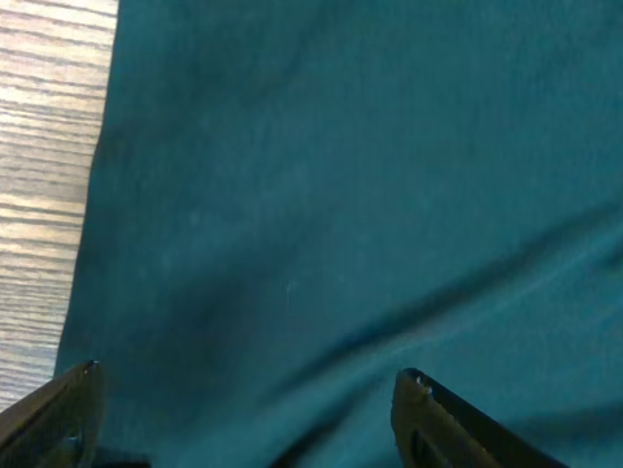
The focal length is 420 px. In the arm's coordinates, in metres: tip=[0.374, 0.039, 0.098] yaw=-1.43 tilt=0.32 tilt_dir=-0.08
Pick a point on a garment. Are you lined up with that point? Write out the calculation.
Garment: pixel (375, 209)
Where the gripper would land: (234, 274)
Error right in the picture: about 0.067 m
Error up in the picture: about 0.030 m
Picture right, in the arm's axes = (cos(yaw), sin(yaw)) = (cos(-1.43), sin(-1.43)) = (0.140, -0.990)
Picture up, in the arm's axes = (-sin(yaw), cos(yaw)) = (0.990, 0.140)
Move = error right * picture right + error up * picture up = 0.067 * (0.140, -0.990) + 0.030 * (0.990, 0.140) = (0.039, -0.062) m
Goal = tip + move = (0.374, 0.039) + (0.039, -0.062) = (0.413, -0.023) m
Distance to move = sqrt(0.039^2 + (-0.062)^2) = 0.073 m
Lined up (within 0.02 m)? 0.073 >= 0.02, so no
